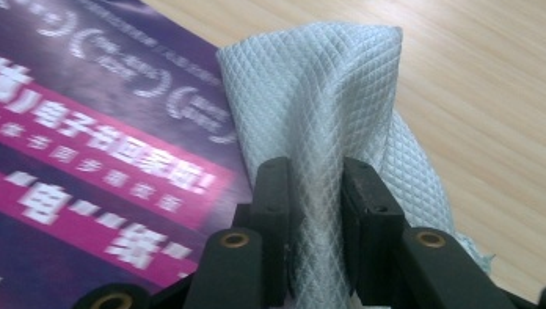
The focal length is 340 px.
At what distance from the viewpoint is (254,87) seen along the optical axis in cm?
10.2

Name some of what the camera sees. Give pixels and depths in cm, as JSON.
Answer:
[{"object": "white quilted cloth", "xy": [333, 93], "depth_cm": 8.5}]

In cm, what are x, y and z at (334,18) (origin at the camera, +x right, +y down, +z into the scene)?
(3.0, -6.5, 16.3)

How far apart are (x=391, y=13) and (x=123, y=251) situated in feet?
0.52

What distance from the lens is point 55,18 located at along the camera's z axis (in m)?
0.13

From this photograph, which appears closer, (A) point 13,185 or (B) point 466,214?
(A) point 13,185

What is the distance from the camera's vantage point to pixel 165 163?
115 millimetres

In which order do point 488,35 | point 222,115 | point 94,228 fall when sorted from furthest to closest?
1. point 488,35
2. point 222,115
3. point 94,228

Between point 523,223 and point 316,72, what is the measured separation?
0.10 metres

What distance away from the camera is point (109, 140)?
11.7 cm

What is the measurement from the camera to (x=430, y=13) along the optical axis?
0.564ft

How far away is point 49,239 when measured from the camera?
10.2 centimetres

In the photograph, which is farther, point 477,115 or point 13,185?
point 477,115

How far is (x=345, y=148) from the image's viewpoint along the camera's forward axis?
0.292 ft

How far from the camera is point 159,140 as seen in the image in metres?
0.12

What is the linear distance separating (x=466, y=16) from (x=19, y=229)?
0.692 ft

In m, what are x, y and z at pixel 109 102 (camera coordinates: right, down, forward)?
(-0.058, -0.018, 0.122)

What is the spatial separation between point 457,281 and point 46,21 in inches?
6.18
